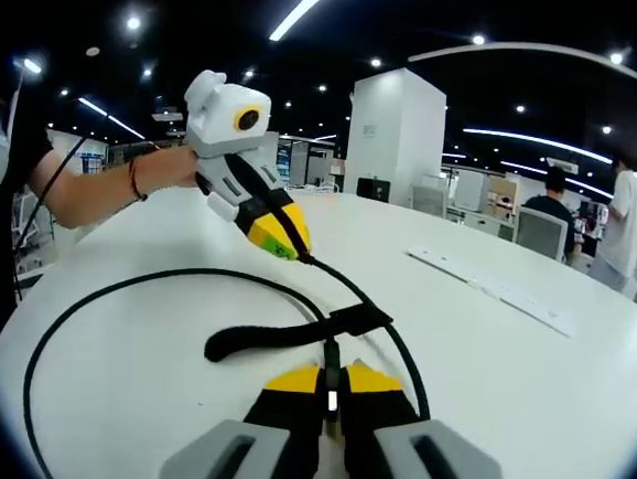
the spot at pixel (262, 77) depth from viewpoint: 3.24 meters
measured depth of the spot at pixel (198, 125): 0.17 meters
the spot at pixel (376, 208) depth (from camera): 0.89 meters
